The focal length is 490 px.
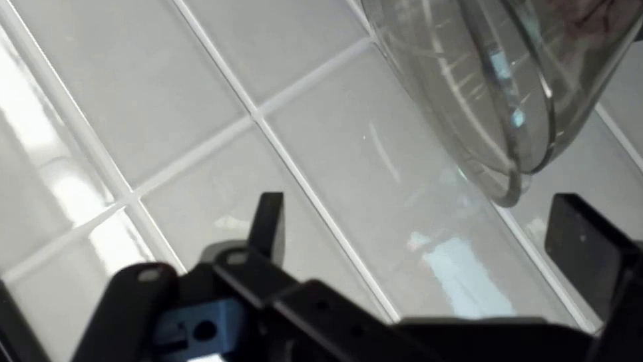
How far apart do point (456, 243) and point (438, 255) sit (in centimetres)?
1.5

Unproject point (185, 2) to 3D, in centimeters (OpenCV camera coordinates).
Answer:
(-9.7, -12.7, 34.4)

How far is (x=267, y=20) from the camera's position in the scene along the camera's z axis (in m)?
0.345

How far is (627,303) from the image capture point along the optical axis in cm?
9.3

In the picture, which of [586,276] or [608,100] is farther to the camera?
[608,100]

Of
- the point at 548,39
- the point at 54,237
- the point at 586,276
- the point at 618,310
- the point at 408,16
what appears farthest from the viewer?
the point at 54,237

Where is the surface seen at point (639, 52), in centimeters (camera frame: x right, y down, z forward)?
(23.0, -9.3, 35.0)

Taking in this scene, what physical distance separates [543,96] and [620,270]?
0.067m

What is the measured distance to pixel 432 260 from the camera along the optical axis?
337mm

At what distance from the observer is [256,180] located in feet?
1.105

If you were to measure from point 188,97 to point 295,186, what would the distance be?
0.098 meters

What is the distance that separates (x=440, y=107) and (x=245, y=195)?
0.515 feet

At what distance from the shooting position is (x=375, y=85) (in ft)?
1.129

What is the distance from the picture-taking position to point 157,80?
33.9cm

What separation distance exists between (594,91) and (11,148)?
0.348 metres

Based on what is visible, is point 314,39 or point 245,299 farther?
point 314,39

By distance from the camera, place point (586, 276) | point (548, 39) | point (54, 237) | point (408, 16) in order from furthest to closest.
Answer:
point (54, 237)
point (408, 16)
point (548, 39)
point (586, 276)

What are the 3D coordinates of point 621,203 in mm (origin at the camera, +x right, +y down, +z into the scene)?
(210, 15, 343)

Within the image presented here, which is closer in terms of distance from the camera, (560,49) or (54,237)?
(560,49)

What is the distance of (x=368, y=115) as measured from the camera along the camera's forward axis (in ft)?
1.123

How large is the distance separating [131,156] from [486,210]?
0.248 m

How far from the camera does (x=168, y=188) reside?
33.4cm

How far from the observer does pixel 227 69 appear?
342mm
